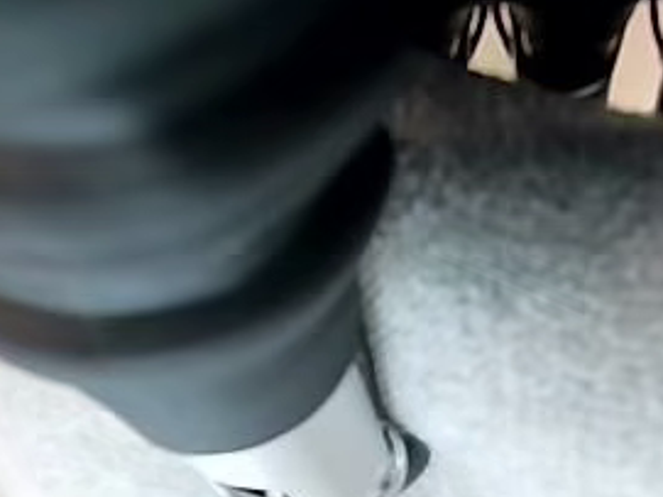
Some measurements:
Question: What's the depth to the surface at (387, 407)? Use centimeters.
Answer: Roughly 10.1 centimeters from the viewpoint.

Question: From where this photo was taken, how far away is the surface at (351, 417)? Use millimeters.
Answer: Estimated at 95 millimeters.

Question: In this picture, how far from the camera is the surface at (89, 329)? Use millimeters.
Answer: 71 millimeters, roughly.

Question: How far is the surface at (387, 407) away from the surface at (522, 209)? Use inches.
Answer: approx 1.2 inches

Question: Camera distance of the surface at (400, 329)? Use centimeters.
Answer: Roughly 9.6 centimeters.

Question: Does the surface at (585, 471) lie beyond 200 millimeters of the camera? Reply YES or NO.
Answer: NO

